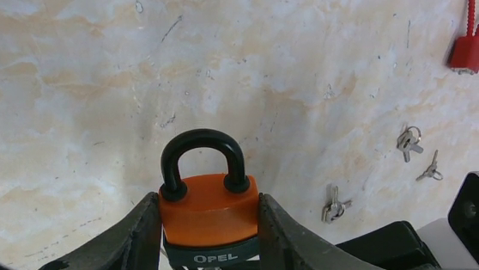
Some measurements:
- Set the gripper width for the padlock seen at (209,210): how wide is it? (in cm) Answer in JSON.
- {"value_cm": 4}
